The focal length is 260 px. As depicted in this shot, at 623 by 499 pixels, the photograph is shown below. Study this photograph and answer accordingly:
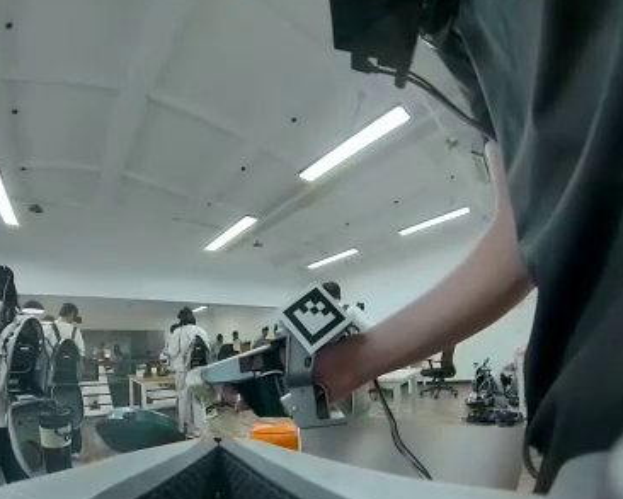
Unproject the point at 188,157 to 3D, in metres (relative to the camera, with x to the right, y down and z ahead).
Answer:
(-1.623, -1.368, 3.361)

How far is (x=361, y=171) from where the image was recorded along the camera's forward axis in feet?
13.869

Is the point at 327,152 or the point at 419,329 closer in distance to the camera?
the point at 419,329

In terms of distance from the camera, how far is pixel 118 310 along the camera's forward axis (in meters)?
4.156

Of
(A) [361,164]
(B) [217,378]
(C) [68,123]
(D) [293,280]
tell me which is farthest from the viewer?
(D) [293,280]

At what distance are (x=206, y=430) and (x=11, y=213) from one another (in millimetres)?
3849

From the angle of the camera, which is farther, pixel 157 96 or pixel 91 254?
pixel 91 254

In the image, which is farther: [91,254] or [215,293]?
[215,293]

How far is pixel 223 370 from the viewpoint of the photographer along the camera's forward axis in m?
0.270

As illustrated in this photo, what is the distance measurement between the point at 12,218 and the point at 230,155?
119.73 inches

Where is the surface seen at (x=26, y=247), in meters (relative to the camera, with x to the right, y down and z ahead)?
(-4.567, -0.369, 2.645)

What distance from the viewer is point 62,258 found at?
10.117 ft

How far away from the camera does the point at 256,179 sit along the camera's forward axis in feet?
13.540

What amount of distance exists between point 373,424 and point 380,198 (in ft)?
14.501

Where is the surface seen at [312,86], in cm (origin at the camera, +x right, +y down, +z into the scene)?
(10.0, -182.3, 286.6)

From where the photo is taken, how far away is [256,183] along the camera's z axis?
13.789 feet

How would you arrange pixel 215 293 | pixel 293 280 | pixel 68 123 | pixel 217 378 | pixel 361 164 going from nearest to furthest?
1. pixel 217 378
2. pixel 68 123
3. pixel 361 164
4. pixel 215 293
5. pixel 293 280

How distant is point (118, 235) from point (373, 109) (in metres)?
4.529

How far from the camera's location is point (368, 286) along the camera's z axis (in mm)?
6390

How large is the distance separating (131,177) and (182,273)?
2.179 metres

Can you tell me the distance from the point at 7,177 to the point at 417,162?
6.054 metres

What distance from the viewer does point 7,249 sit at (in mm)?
2384

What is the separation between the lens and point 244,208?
4760 millimetres
